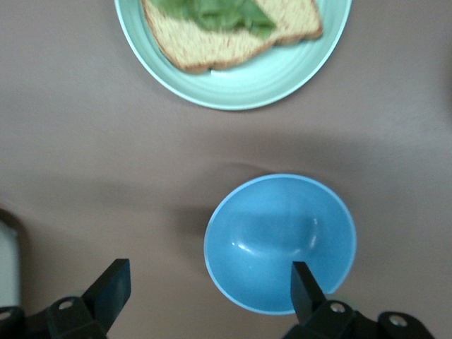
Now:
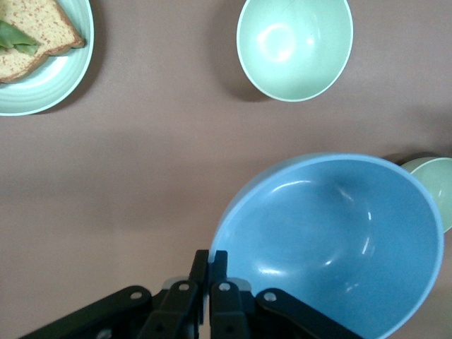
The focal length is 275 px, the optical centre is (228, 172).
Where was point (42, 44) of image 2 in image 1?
[278, 29]
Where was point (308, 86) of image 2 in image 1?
out of view
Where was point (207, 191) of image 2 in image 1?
[398, 245]
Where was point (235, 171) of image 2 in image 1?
[442, 226]
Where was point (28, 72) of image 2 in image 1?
[247, 60]
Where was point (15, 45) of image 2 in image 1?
[252, 24]
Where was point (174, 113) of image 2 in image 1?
[390, 139]
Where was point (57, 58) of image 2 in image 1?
[279, 50]
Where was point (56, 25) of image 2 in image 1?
[302, 10]
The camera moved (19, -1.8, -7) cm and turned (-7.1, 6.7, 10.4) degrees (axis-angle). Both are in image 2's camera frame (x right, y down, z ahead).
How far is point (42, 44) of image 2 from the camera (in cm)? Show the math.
Same point in image 1: (278, 29)
Lens distortion: small
Without the rotation = (278, 29) rotated by (7.1, -6.7, -10.4) degrees = (217, -20)
Parallax in x = 217 - 42 = 175 px
Pixels from centre = 217 - 228 = -11 px
Depth = (focal length * move right - pixels from centre * move ahead) / parallax = (275 * 19 - (-11) * (-7)) / 175 = (5225 - 77) / 175 = 5148 / 175 = 29.4 cm
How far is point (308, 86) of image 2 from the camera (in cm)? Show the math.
Same point in image 1: out of view, so can't triangulate
Estimated depth ~ 33.6 cm
